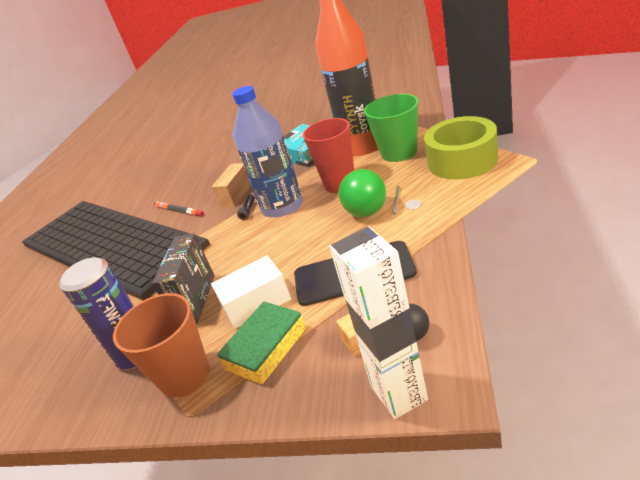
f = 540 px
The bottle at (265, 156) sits 76 centimetres from the camera.
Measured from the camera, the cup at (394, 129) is 82 centimetres away.
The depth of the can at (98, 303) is 57 centimetres.
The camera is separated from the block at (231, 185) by 87 centimetres.
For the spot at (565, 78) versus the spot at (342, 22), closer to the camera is the spot at (342, 22).
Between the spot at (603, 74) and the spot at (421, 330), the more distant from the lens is the spot at (603, 74).
